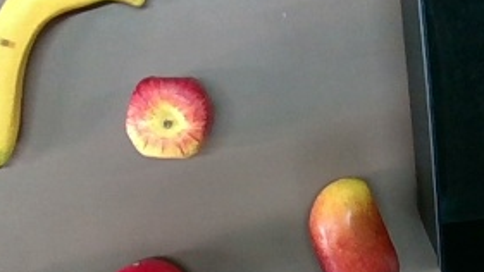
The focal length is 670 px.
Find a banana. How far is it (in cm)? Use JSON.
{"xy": [24, 49], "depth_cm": 51.6}
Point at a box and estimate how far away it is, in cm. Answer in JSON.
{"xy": [421, 126], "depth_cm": 50.5}
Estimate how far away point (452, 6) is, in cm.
53.9
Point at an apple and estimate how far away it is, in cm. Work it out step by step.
Position in the image: (167, 117)
Opposite edges: (126, 117), (212, 117)
Size in the image = 212 - 126 = 86 px
True size ≈ 6.5 cm
Depth = focal length × true size / size in the image = 670 × 6.5 / 86 = 50.6 cm
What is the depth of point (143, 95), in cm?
50.0
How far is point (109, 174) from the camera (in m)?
0.572
